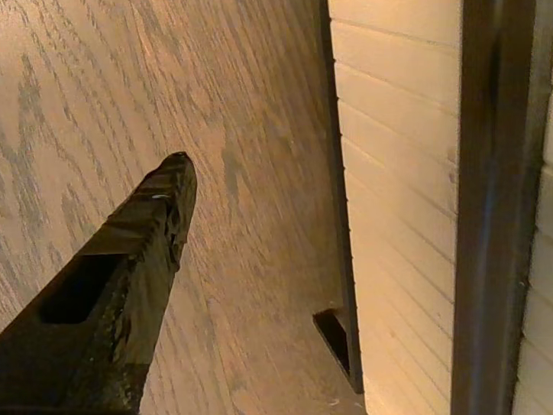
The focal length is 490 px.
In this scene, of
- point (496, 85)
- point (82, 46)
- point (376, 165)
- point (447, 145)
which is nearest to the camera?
point (496, 85)

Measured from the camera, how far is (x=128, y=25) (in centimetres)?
34.2

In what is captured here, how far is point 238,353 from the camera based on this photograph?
483mm

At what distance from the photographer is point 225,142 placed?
396mm

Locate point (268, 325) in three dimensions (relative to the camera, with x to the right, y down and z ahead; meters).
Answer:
(-0.006, 0.113, 0.481)

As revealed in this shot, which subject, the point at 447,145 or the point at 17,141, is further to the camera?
the point at 17,141

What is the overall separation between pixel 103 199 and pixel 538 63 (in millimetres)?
330

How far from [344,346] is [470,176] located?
331 millimetres

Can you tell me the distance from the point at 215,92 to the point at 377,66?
0.186m

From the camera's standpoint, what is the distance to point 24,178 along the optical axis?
36.1 centimetres

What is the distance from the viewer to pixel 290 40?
37.8 cm

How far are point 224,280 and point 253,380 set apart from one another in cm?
12.5

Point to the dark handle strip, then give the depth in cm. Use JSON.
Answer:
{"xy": [495, 197], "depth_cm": 13.8}

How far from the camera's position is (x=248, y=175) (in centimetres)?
41.3

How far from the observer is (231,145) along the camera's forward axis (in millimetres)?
398

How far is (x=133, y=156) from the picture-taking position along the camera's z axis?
1.238 ft

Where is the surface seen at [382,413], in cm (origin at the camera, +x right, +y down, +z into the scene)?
(7.7, 15.0, 35.1)

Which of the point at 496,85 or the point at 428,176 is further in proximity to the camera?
the point at 428,176
